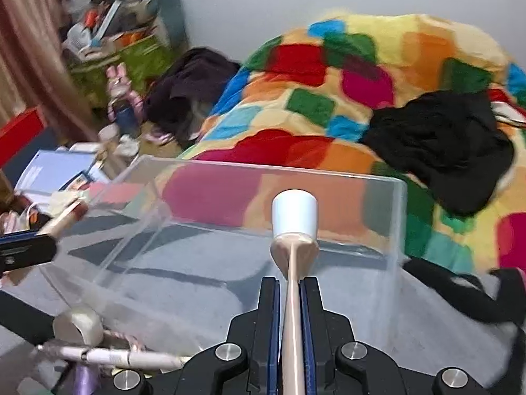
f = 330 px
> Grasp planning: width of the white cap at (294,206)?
2.2 cm.
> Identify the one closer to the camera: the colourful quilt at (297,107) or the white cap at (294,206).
The white cap.
